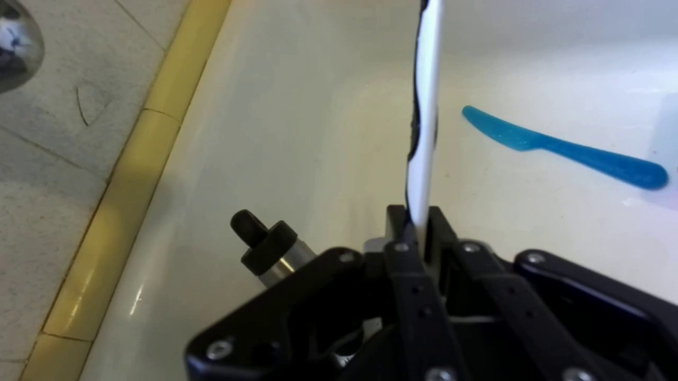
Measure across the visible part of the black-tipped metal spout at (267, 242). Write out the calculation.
Physical span ≈ 3.5 cm
Opposite edges: (243, 264), (287, 224)
Span in pixels = √((287 - 243)² + (264 - 224)²) = 59 px
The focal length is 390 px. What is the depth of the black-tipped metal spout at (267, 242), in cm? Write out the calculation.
Distance from the camera = focal length · physical span / span in pixels = 390 · 3.5 / 59 = 23.1 cm
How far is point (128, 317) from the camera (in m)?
0.236
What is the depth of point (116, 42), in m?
0.254
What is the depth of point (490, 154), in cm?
36.5
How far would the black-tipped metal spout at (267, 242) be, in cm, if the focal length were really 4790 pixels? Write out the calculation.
Distance from the camera = focal length · physical span / span in pixels = 4790 · 3.5 / 59 = 284.2 cm
